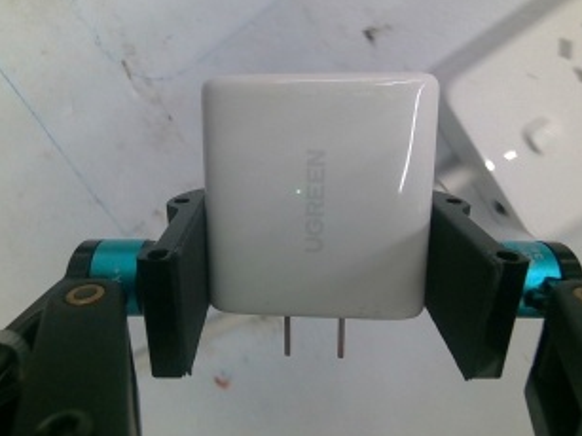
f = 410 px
Along the viewing direction, how far away is the white square plastic charger located at [315, 199]? Tell me briefly.
Depth: 0.089 m.
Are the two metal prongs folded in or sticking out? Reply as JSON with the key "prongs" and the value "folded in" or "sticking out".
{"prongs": "sticking out"}
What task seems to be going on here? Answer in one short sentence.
A gripper is holding a wall charger above a white surface.
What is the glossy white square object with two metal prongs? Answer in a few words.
A UGREEN wall charger
Quick one: the spot at [46, 88] or the spot at [268, 224], which is farther out from the camera? Tell me briefly.
I think the spot at [46, 88].
Estimate the camera's range to the spot at [308, 417]. Tell me briefly.
That's 0.243 m.
